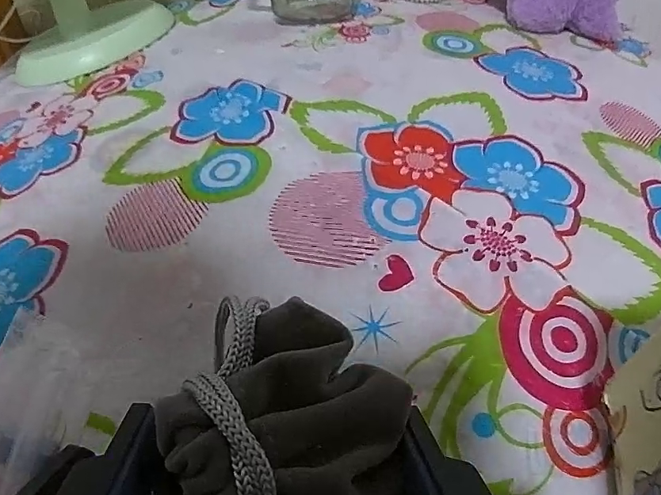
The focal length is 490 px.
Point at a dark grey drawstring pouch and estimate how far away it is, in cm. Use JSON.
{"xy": [276, 444], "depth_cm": 9.3}
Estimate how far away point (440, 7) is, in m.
0.387
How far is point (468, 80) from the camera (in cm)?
28.7
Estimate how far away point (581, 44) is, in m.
0.324
